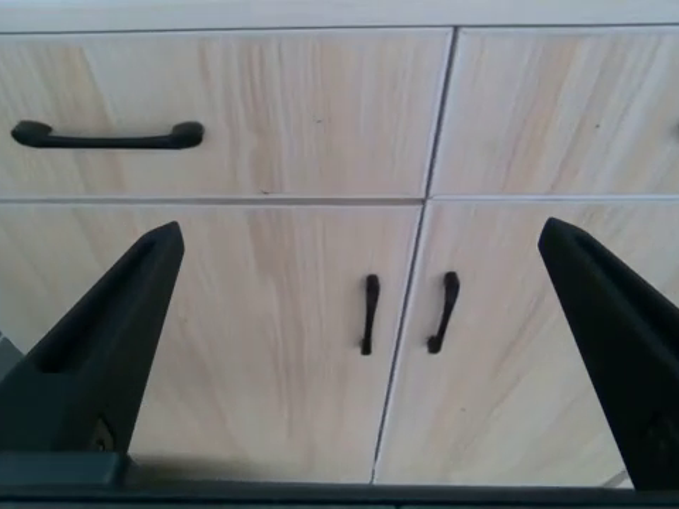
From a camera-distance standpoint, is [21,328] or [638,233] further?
[21,328]

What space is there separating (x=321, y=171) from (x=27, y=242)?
28.5cm

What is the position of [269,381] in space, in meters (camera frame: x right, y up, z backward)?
(-0.101, -0.183, -0.673)

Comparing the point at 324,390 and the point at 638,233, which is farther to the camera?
the point at 324,390

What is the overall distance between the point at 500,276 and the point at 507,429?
501 millimetres

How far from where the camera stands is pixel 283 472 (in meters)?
1.078

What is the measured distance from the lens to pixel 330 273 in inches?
18.65

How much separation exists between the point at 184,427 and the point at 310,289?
500mm

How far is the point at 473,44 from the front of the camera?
29.3 cm

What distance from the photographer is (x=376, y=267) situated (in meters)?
0.468

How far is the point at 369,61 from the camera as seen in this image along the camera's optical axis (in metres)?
0.297

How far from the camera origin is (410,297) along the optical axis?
0.512 m

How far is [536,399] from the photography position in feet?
2.525

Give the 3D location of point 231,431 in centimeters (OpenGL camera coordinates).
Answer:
(-19.6, -32.2, -84.4)

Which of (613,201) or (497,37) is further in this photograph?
(613,201)

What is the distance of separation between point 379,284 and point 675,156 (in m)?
0.277

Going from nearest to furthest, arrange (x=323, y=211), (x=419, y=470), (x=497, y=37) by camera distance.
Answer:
(x=497, y=37), (x=323, y=211), (x=419, y=470)

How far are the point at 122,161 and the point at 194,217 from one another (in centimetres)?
7.4

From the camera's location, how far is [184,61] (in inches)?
11.48

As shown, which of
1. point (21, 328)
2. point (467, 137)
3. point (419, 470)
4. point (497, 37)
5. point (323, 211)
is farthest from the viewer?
point (419, 470)

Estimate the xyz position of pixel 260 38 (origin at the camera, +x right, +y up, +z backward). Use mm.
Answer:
(-47, 130, -282)

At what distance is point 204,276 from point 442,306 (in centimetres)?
26.1

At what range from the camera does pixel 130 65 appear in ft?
0.959
